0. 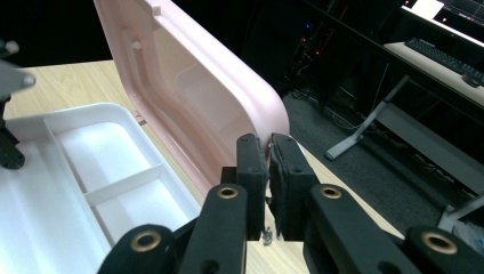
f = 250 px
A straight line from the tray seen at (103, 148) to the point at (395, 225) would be 162.6 centimeters long.
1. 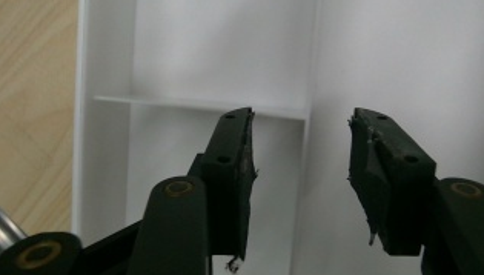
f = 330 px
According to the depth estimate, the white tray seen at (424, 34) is 11.7 centimeters from the camera.
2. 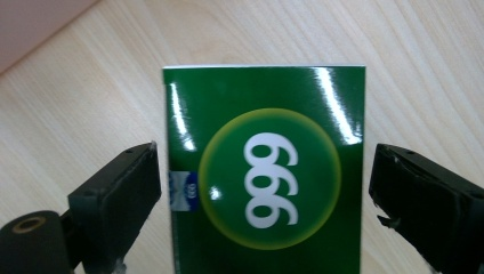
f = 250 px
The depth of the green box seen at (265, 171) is 9.3 centimeters.
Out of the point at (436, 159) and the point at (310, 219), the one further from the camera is the point at (436, 159).
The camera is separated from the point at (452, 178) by 6.6 centimeters.
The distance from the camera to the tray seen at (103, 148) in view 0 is 27.2 centimeters.
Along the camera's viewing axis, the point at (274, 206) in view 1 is 13.8 centimeters out.
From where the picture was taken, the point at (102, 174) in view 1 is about 13.4 centimeters away.
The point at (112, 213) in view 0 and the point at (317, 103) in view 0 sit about 209.5 centimeters from each other.
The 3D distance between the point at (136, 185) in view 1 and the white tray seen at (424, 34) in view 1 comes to 13.3 centimeters.
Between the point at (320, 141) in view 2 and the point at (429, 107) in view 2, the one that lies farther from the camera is the point at (429, 107) in view 2.
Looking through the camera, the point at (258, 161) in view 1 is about 13.7 centimeters away.
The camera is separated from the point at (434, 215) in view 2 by 6.6 centimeters.
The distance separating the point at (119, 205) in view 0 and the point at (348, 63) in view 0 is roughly 186.6 centimeters.
